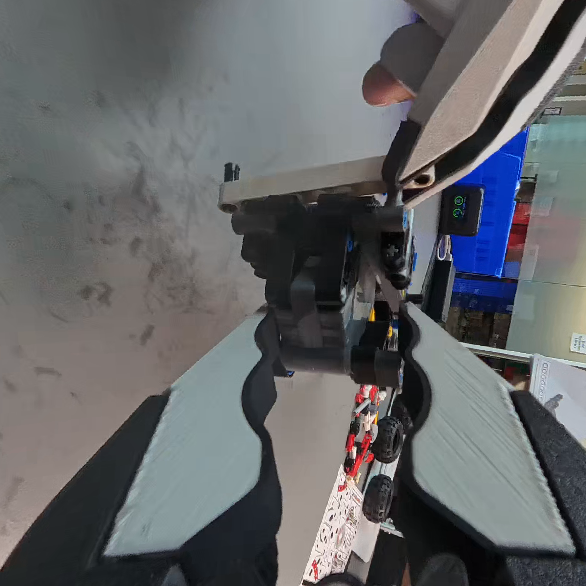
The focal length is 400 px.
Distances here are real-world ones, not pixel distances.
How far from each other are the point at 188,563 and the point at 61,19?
132 millimetres

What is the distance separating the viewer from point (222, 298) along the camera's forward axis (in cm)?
18.7

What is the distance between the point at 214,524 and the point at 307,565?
323 millimetres

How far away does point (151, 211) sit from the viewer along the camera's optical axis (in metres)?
0.150

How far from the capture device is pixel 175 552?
0.194ft

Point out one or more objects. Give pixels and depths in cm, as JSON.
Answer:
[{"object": "blue bin", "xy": [498, 204], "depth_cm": 64.5}, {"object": "instruction booklet", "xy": [583, 401], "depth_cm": 46.7}]

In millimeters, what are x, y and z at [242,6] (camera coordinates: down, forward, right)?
(-110, 182, -17)

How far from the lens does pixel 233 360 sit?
10.4 centimetres

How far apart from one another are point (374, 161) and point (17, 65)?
0.091 m

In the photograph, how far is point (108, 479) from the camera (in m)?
0.073

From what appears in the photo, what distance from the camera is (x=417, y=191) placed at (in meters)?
0.127

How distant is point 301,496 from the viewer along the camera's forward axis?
11.40 inches

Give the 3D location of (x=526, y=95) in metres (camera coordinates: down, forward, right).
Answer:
(-0.062, 0.132, 0.077)

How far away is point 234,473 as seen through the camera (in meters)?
0.072
